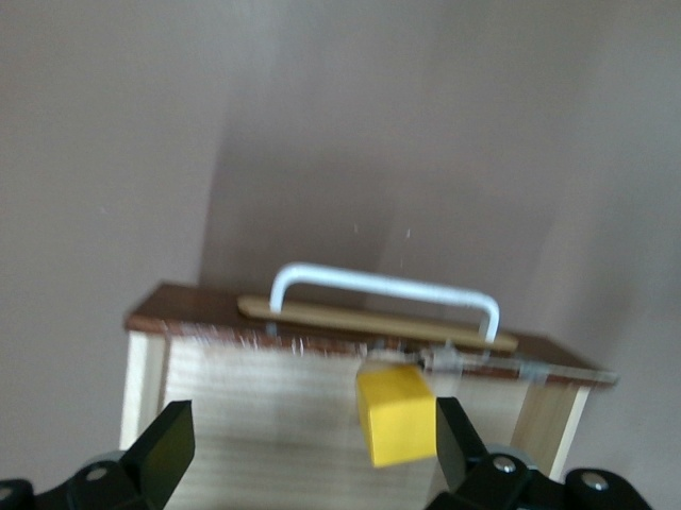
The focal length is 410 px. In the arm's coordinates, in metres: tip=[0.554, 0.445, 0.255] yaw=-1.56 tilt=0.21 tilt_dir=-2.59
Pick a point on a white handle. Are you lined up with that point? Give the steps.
White handle: pixel (299, 271)
Spot straight below the gripper: (301, 242)
Offset right in the image ≈ -0.004 m
Offset up in the image ≈ 0.017 m (measured parallel to the ground, though from here the point appears below the landing spot)
Image right, in the arm's axes = (cos(yaw), sin(yaw)) = (cos(-1.56), sin(-1.56)) = (0.011, -1.000)
Image up, in the arm's axes = (-sin(yaw), cos(yaw)) = (1.000, 0.011)
Move = offset right × image right + offset up × image up = -0.004 × (0.011, -1.000) + 0.017 × (1.000, 0.011) = (0.017, 0.004) m
Target = tip + move = (0.554, 0.445) + (0.017, 0.004) = (0.571, 0.449) m
Length of the move = √(0.017² + 0.004²) = 0.017 m
Lined up (within 0.02 m)? 0.017 < 0.02, so yes
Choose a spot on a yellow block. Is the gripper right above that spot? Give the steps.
Yellow block: pixel (396, 401)
Spot straight below the gripper: (301, 242)
Offset right in the image ≈ 0.058 m
Offset up in the image ≈ -0.073 m
Image right, in the arm's axes = (cos(yaw), sin(yaw)) = (cos(-1.56), sin(-1.56)) = (0.011, -1.000)
Image up, in the arm's axes = (-sin(yaw), cos(yaw)) = (1.000, 0.011)
Move = offset right × image right + offset up × image up = 0.058 × (0.011, -1.000) + (-0.073) × (1.000, 0.011) = (-0.072, -0.059) m
Target = tip + move = (0.554, 0.445) + (-0.072, -0.059) = (0.482, 0.386) m
Length of the move = √((-0.072)² + (-0.059)²) = 0.093 m
Lined up (within 0.02 m)? 0.093 ≥ 0.02, so no
